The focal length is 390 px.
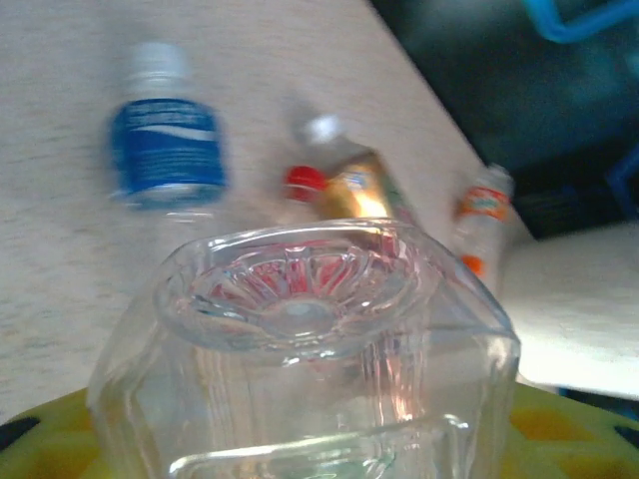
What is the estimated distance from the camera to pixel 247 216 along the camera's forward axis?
292 mm

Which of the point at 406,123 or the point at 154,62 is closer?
the point at 154,62

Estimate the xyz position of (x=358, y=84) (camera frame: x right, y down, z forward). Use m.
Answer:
(0.043, -0.167, 0.417)

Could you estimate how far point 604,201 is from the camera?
0.621m

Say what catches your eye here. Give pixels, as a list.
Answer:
- clear bottle (300, 339)

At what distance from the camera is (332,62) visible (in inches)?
15.43

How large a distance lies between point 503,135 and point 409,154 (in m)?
0.200

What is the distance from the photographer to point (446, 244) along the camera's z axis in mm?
492

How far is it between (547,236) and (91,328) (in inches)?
30.00

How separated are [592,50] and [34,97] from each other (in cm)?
53.9

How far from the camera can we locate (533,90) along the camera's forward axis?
49.8 cm

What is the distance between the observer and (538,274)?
551 mm

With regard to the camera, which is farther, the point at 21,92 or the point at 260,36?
the point at 260,36

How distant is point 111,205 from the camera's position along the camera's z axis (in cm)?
22.7

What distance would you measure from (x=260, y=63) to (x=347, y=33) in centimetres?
14.4

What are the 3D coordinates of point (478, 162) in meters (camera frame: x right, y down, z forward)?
(0.248, -0.120, 0.603)

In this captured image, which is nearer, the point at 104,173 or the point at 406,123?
the point at 104,173

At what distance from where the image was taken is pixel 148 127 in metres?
0.193
